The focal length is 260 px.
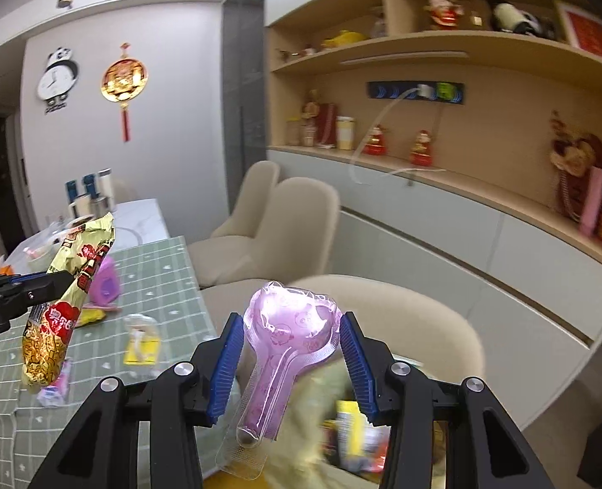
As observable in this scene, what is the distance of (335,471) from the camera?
0.159 meters

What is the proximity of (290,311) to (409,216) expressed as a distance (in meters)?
0.732

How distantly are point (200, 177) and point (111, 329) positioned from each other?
1919 millimetres

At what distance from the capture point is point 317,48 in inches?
47.11

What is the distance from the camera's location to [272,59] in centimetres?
116.9

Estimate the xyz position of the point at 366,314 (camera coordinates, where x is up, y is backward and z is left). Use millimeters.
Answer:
(-97, -345, -92)

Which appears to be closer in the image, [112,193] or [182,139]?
[112,193]

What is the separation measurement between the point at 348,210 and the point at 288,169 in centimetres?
45.3

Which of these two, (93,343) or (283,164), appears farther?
(283,164)

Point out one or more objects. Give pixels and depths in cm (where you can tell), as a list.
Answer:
- clear pink spoon-shaped plastic blister [287,338]
- bag [345,430]: 22.7 cm
- wrapper [66,304]

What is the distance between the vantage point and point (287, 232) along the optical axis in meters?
0.985

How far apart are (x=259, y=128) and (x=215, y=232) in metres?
0.705

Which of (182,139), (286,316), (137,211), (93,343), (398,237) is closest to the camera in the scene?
(286,316)

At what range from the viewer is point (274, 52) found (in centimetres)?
115.3

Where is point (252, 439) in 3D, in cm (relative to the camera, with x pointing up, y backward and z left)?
(-9.4, -9.8, 2.3)

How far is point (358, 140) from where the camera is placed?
1.212 metres

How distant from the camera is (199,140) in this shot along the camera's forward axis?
1.952 m

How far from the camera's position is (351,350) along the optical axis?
0.098 m
